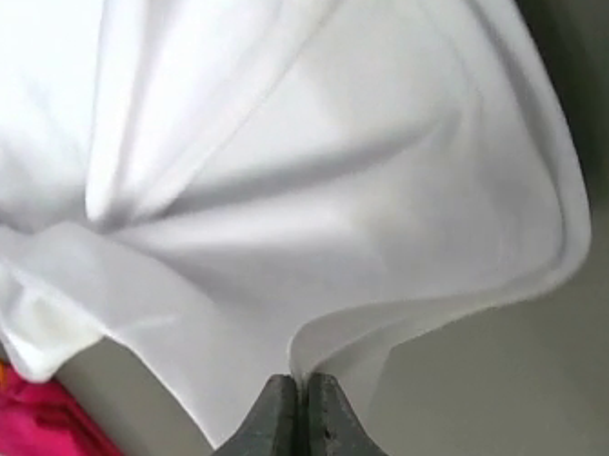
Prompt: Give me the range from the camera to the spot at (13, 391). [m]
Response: Around 0.641 meters.

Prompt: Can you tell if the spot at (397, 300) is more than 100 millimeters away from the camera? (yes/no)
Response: yes

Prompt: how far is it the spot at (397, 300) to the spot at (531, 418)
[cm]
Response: Somewhere around 5.9 centimeters.

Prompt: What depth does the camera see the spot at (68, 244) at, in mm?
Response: About 308 millimeters from the camera.

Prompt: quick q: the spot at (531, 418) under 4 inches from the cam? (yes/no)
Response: no

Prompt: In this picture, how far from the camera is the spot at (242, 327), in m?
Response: About 0.248 meters.

